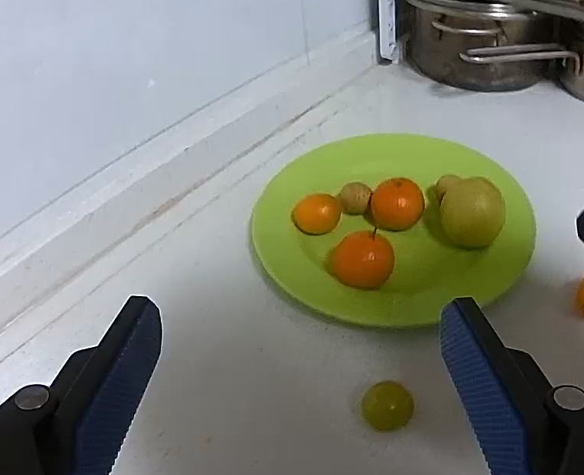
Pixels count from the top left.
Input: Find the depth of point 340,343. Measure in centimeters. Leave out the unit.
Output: 30.1
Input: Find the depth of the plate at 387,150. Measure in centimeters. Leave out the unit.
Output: 42.9
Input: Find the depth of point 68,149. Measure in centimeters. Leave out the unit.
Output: 34.1
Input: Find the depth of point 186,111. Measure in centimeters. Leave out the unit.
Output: 42.2
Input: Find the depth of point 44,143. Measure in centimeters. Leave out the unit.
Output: 32.2
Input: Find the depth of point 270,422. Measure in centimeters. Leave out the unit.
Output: 26.5
